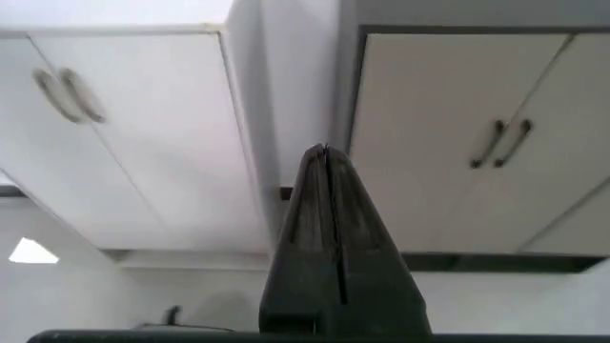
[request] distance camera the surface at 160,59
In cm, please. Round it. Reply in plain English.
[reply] Maybe 46 centimeters.
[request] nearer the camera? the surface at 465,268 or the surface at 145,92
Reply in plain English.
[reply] The surface at 145,92 is closer to the camera.
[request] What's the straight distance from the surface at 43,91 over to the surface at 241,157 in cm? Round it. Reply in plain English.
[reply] About 35 centimeters apart.
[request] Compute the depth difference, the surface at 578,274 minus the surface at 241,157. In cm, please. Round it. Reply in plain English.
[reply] Approximately 46 centimeters.
